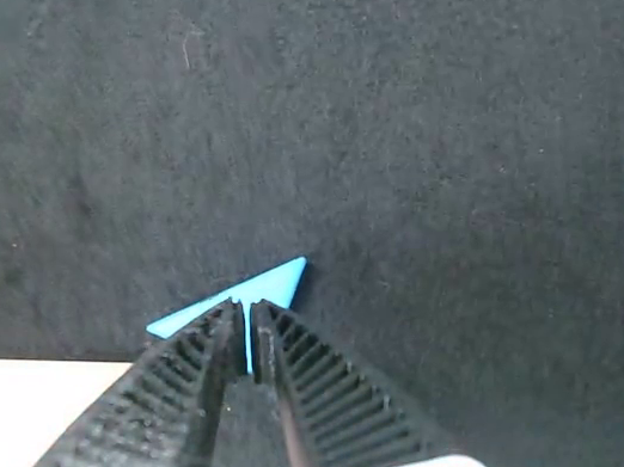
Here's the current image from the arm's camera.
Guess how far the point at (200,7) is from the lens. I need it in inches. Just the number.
6.3
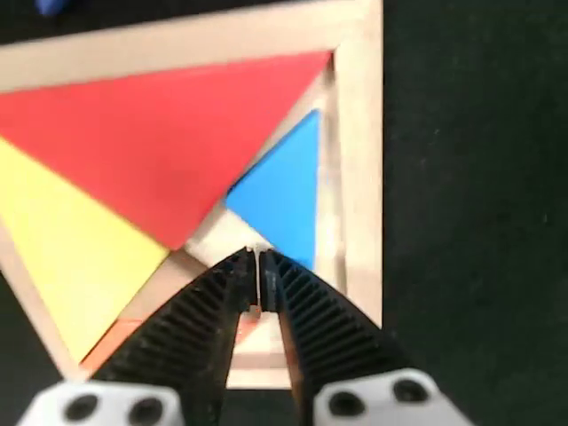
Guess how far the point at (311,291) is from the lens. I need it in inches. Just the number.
4.3
